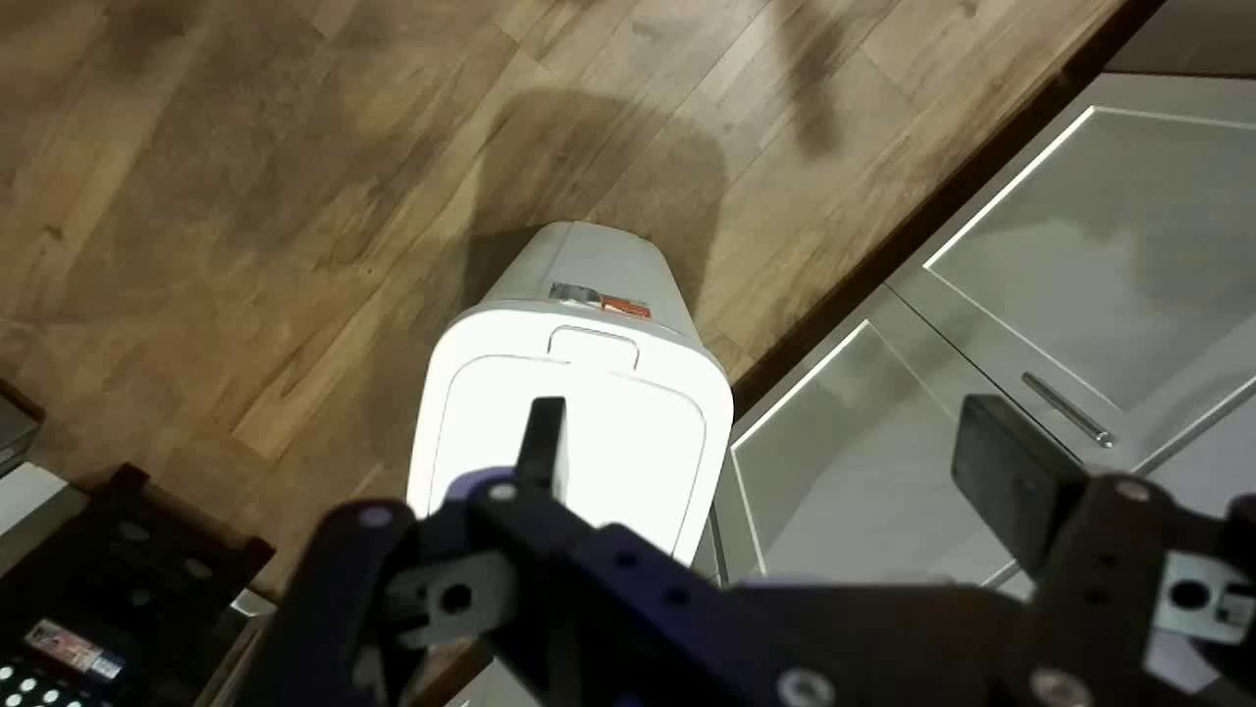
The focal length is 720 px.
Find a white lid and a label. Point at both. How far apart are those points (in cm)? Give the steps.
White lid: at (521, 352), depth ≈ 69.2 cm
Label: at (591, 300), depth ≈ 77.0 cm
Gap in the image plane ≈ 8.3 cm
Depth gap = 77.0 - 69.2 = 7.8 cm
Total distance = √(gap in the image plane² + depth gap²) = √(8.3² + 7.8²) = 11.4 cm
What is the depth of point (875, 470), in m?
0.875
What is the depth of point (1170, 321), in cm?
66.9
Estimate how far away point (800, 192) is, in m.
1.223
